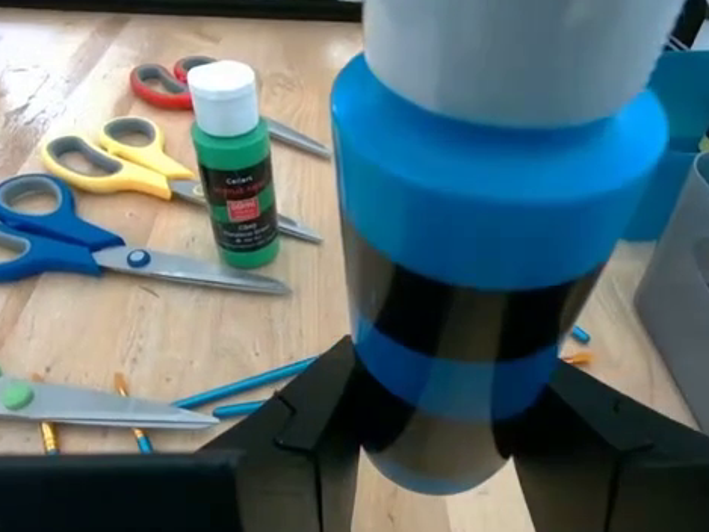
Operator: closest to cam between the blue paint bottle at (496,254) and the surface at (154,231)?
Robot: That's the blue paint bottle at (496,254).
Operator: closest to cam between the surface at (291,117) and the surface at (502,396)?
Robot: That's the surface at (502,396).
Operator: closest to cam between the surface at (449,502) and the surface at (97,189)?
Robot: That's the surface at (449,502).
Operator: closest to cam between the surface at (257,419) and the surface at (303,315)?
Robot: That's the surface at (257,419).
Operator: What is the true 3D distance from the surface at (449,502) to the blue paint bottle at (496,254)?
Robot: Best guess: 16.1 cm.
